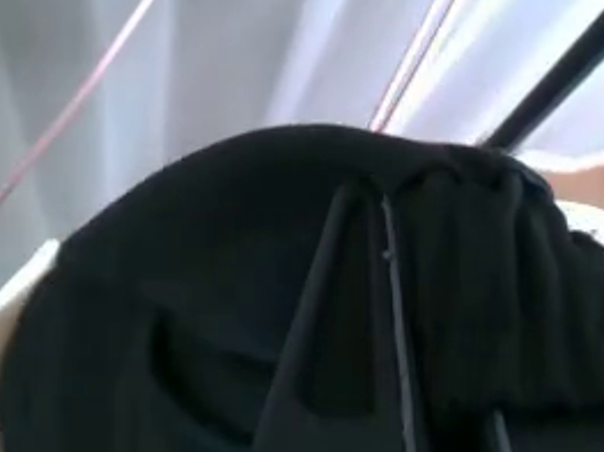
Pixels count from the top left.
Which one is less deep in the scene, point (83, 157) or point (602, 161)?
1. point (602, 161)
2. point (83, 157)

2

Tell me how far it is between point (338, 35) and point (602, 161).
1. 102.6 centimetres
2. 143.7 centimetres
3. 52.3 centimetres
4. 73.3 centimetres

1

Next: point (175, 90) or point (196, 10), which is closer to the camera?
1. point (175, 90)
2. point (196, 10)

2

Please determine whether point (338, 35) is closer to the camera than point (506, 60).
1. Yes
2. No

1

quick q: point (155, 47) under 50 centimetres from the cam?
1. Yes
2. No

2

